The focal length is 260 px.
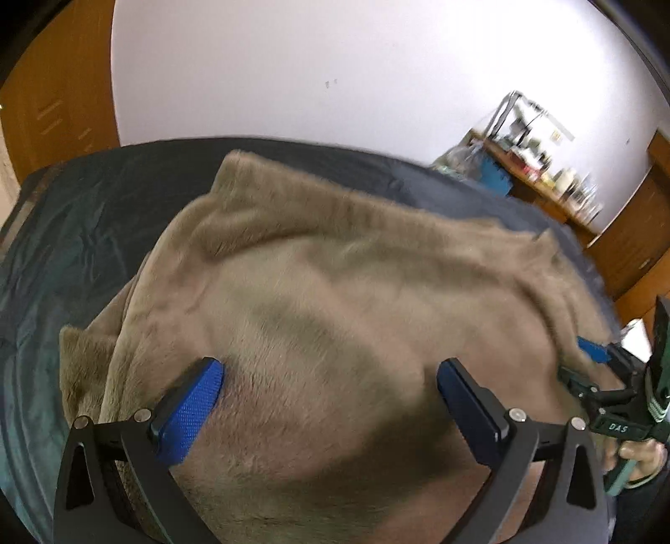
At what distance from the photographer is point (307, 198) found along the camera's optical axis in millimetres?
143

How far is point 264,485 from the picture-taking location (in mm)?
74

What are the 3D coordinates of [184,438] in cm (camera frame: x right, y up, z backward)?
(-4.8, -5.0, -6.3)

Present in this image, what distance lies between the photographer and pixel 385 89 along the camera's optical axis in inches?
40.54

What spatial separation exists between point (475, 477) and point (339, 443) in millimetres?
72

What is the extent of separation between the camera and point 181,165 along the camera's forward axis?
19.1cm

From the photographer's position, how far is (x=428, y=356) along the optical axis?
12.1cm

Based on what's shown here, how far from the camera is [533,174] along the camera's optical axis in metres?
1.055

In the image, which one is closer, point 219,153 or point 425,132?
point 219,153

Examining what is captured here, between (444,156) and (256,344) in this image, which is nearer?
(256,344)

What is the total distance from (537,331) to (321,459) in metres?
0.177

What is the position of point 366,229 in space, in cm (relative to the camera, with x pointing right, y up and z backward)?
(2.2, 3.4, -15.4)

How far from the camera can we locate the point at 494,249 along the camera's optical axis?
0.191 m

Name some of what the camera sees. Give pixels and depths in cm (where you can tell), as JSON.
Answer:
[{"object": "fuzzy tan garment", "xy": [335, 285], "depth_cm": 13.7}, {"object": "white wall", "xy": [335, 84], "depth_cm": 100.4}, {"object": "dark blue-green bed sheet", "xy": [84, 234]}]

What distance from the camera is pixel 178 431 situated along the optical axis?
61mm

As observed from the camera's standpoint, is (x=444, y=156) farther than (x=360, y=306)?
Yes

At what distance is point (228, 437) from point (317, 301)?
0.076m

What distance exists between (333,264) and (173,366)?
0.100 m
